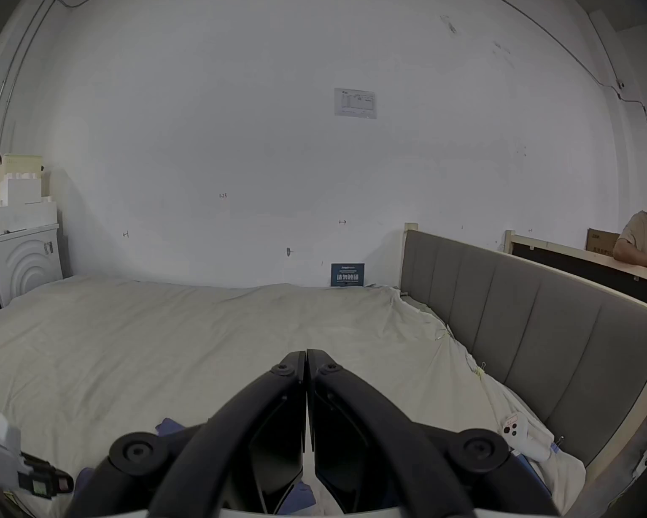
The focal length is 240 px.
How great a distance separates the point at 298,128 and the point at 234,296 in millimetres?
865

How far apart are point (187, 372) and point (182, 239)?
842 millimetres

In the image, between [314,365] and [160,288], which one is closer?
[314,365]

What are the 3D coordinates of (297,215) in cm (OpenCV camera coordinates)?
(-13.0, -21.3, 116.5)

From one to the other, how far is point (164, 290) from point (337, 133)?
1156 millimetres

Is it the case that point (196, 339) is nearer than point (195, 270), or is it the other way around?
point (196, 339)

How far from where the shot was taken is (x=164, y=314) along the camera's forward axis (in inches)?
29.97

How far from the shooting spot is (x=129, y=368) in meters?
0.442

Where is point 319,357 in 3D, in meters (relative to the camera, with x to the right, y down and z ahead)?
(-0.002, 0.043, 0.099)

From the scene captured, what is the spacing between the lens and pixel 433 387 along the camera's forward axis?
18.55 inches

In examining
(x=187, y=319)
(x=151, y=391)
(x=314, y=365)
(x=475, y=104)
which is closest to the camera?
(x=314, y=365)

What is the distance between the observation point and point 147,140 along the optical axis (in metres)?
0.974

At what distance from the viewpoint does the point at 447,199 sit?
1232 mm

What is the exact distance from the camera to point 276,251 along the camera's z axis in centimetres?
119.1

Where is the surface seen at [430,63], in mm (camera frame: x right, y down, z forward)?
(675, -1174, 1037)

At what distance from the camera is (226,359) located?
0.574m

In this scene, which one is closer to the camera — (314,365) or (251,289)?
(314,365)

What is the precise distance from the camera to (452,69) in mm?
1054

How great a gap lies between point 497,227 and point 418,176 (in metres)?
0.694

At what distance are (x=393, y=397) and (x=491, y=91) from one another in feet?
6.100

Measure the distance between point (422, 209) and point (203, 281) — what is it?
125.7 cm

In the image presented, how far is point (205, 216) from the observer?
1.112m

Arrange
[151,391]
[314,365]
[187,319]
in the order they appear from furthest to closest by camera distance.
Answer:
[187,319]
[151,391]
[314,365]
